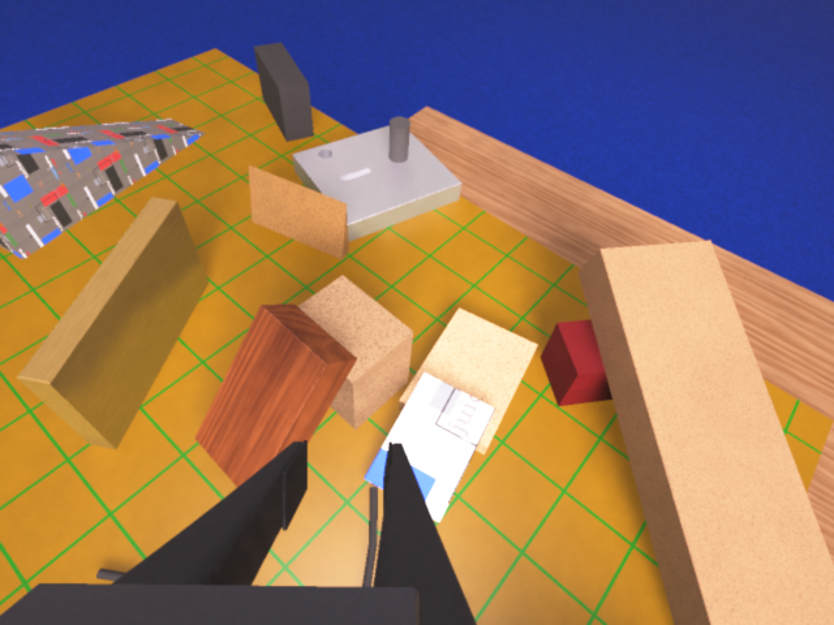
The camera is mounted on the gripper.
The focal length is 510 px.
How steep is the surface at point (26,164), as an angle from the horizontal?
Approx. 90°.

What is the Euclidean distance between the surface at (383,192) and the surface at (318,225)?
Approx. 68 mm.

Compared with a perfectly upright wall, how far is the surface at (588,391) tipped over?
Approx. 0°.

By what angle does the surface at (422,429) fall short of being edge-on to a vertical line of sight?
Approx. 77°.

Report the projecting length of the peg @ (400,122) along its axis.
Approx. 34 mm.

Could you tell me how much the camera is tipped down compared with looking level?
Approx. 53°.

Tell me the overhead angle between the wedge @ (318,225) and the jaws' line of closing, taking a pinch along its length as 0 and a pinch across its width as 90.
Approx. 26°.

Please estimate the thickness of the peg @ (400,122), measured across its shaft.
Approx. 17 mm.

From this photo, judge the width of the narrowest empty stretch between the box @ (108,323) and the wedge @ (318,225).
Approx. 69 mm.

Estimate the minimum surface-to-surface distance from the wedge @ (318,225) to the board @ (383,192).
Approx. 8 mm.

